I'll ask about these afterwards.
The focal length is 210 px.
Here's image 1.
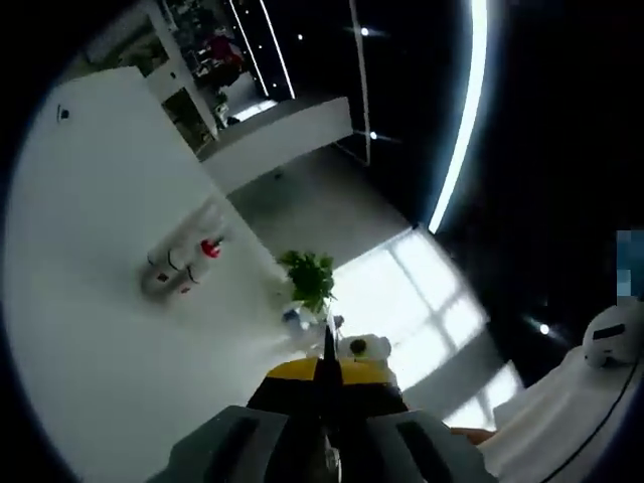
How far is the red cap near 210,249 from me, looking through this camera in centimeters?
30.8
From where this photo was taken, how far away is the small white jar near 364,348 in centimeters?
26.9
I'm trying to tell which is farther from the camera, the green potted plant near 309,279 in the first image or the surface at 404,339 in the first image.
surface at 404,339 in the first image
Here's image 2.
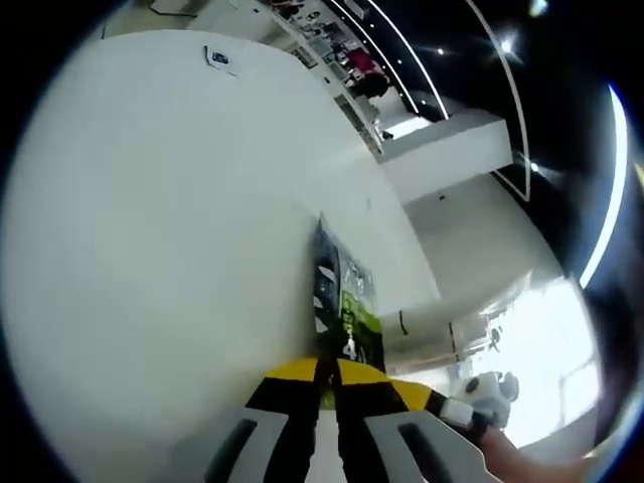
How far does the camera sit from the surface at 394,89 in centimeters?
411.6
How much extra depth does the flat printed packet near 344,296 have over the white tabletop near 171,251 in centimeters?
10.4
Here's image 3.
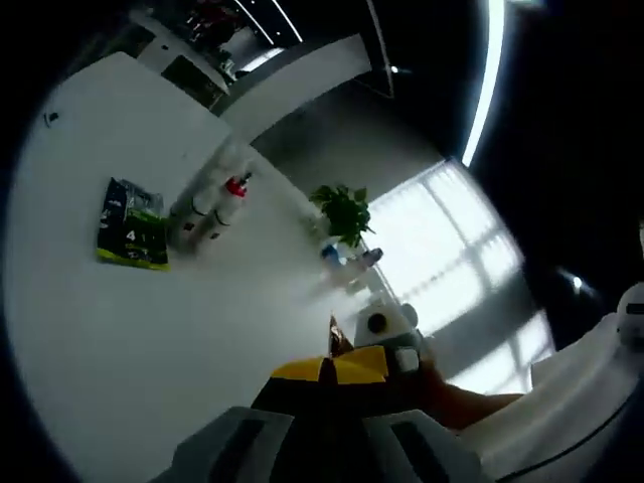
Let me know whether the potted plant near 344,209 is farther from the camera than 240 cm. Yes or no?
no
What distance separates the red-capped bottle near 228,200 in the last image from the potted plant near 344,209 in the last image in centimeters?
87.0
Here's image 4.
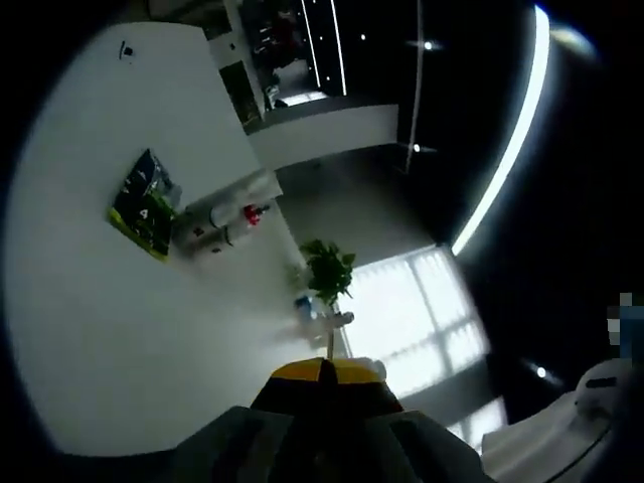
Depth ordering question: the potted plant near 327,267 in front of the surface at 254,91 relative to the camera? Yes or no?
yes
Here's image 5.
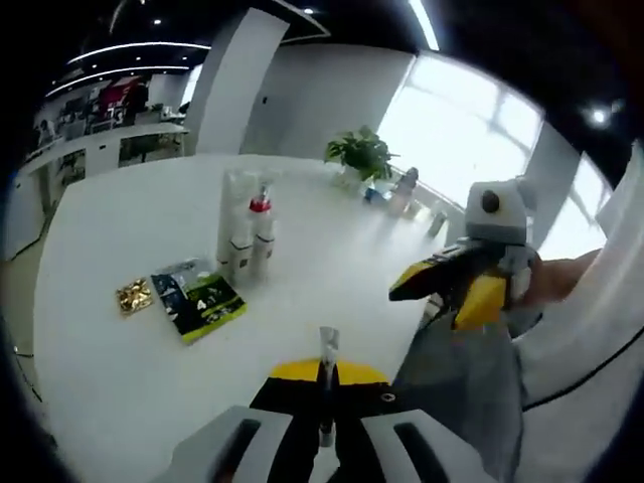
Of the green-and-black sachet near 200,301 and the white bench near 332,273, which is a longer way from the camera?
white bench
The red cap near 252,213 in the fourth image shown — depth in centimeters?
32.4
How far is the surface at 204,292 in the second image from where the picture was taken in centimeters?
8.6
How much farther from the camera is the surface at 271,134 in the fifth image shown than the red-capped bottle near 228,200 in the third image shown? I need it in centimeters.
241.9
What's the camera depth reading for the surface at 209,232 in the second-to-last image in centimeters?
27.8
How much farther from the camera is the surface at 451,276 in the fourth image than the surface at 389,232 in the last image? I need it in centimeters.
166.1
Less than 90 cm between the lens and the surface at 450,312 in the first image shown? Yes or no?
no
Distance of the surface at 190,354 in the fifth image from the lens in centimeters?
21.3
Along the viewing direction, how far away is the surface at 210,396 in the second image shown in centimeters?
6.7
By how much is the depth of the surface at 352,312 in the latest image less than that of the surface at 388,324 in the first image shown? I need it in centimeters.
190.9
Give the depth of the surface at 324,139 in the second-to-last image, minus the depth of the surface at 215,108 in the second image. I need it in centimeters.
237.0
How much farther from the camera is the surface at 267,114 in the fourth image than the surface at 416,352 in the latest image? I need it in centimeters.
199.0
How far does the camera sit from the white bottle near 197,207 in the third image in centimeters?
24.2
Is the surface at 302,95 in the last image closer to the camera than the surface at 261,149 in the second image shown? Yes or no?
no
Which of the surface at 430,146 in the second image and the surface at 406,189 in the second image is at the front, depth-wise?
surface at 430,146 in the second image
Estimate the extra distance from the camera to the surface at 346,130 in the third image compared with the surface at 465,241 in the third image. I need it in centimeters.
56.1
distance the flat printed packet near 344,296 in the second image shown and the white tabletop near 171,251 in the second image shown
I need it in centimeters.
13.8
